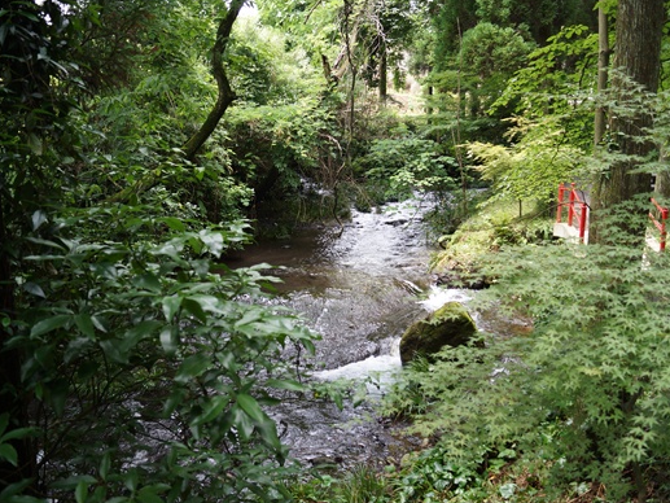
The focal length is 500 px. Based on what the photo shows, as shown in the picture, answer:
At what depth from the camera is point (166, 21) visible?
426cm

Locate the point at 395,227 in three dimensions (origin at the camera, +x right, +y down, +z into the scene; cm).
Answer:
(172, -68, 1416)

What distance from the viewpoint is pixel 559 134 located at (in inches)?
236

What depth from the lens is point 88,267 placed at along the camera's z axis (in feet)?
4.79

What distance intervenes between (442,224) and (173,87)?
8.98 metres

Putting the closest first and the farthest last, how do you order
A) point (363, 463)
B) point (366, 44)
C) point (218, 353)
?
point (218, 353) → point (363, 463) → point (366, 44)

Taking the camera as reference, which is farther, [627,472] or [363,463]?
[363,463]

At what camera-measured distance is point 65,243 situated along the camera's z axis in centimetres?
155

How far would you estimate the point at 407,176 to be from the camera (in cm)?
1202

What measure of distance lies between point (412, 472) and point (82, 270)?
3.74 meters

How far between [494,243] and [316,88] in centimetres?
544

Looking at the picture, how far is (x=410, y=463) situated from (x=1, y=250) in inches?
158

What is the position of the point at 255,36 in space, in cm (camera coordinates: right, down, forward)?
(-199, -538, 1236)

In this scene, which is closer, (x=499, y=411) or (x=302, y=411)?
(x=499, y=411)

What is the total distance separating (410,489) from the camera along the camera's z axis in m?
4.17

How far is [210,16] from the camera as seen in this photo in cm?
576

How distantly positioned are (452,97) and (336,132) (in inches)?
136

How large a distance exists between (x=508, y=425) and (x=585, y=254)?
3.76 ft

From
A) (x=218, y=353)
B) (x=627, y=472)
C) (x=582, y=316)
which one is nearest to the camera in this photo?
(x=218, y=353)

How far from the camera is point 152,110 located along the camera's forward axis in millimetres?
4623

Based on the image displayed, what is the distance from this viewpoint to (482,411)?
310 centimetres

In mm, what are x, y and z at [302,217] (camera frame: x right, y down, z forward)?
(-931, -984, 14179)
